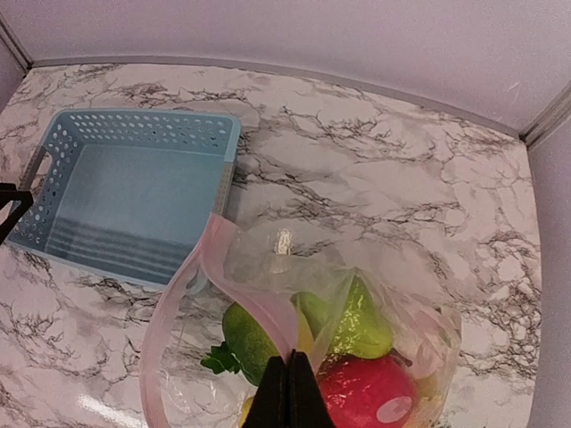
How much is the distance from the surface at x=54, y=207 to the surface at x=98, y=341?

8.3 inches

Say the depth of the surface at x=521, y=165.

17.2 inches

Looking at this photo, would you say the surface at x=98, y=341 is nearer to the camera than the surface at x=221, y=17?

yes

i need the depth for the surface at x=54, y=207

15.0 inches

